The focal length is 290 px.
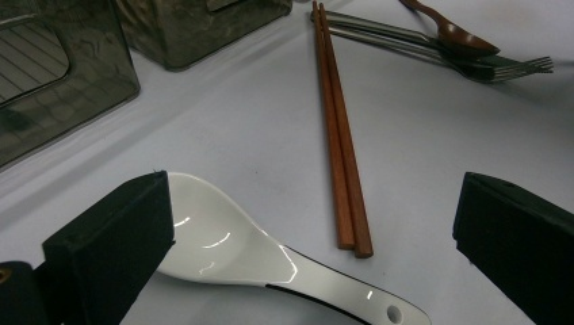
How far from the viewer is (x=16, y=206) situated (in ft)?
0.444

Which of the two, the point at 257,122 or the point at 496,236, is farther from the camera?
the point at 257,122

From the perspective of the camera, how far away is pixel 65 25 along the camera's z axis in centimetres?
13.7

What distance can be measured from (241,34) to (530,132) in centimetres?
23.5

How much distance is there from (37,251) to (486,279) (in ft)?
0.667

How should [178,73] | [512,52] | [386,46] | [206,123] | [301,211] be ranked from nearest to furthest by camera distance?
1. [301,211]
2. [206,123]
3. [178,73]
4. [386,46]
5. [512,52]

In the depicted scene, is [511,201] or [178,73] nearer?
[511,201]

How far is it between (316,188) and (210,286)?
2.83 inches

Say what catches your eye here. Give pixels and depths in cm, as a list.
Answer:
- brown spoon (454, 31): 26.4 cm
- white spoon (230, 247): 12.5 cm
- fork (502, 67): 24.5 cm

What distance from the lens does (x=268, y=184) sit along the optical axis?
0.159 metres

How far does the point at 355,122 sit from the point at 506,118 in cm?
12.4

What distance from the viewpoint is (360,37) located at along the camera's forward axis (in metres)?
0.268

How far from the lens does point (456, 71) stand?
25.7 centimetres

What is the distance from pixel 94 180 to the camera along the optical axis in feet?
0.488

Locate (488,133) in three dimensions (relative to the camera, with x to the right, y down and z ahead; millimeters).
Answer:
(143, -21, 208)

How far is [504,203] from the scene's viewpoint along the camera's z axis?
0.231ft

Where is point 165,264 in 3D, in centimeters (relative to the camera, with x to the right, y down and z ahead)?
(-4.7, 4.0, 11.3)

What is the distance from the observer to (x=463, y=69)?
0.831 ft
